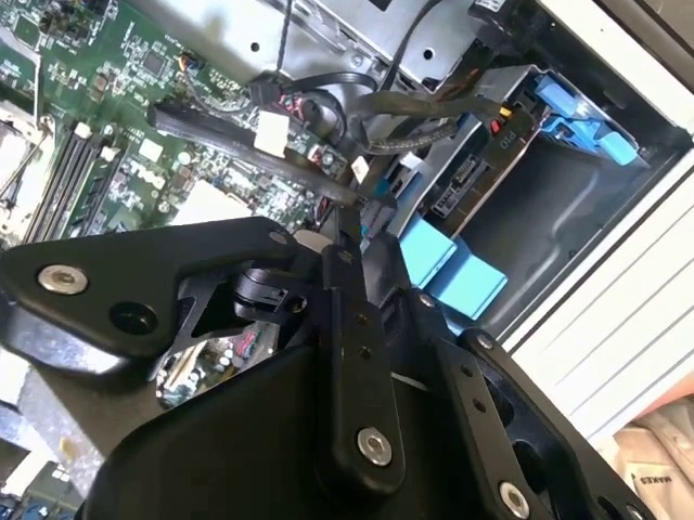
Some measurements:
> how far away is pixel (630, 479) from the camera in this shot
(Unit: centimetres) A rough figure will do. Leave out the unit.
51
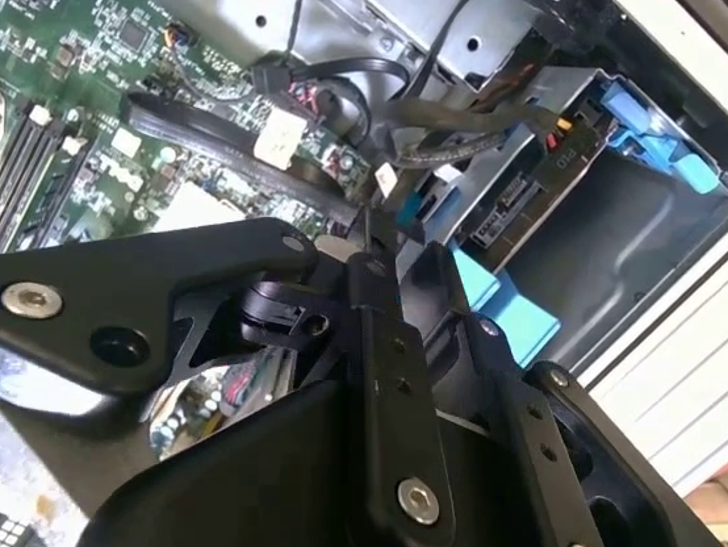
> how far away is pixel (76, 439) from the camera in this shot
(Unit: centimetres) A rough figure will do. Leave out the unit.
7
